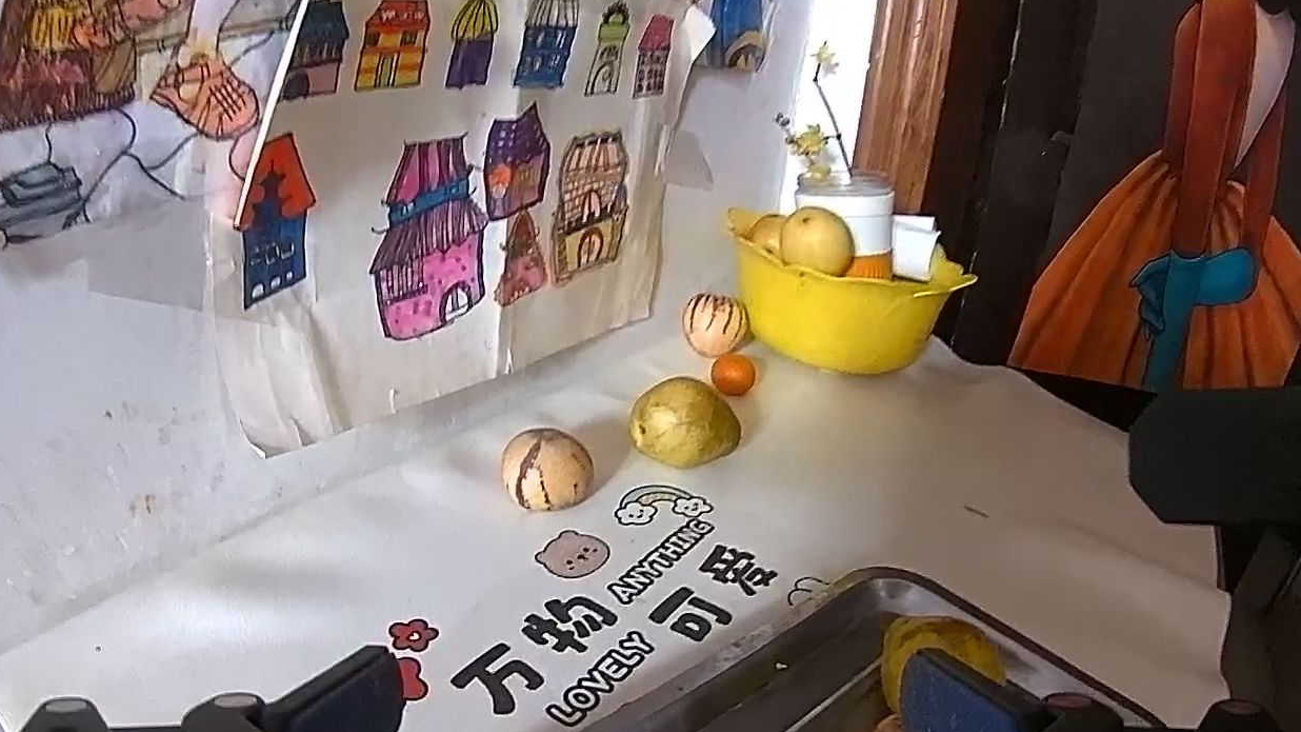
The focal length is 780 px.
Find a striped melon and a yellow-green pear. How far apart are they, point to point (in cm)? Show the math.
Striped melon: at (547, 468), depth ~ 41.5 cm
Yellow-green pear: at (684, 423), depth ~ 45.9 cm
Difference in the image plane ~ 7.9 cm
Depth difference = 45.9 - 41.5 = 4.4 cm
Total distance = sqrt(difference in the image plane**2 + depth difference**2) = sqrt(7.9**2 + 4.4**2) = 9.0 cm
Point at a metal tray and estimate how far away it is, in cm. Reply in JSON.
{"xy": [708, 715], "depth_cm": 31.0}
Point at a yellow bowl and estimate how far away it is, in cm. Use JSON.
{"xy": [840, 320], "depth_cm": 58.7}
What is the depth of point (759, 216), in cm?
70.2
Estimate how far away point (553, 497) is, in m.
0.419
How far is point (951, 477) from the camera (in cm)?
51.8
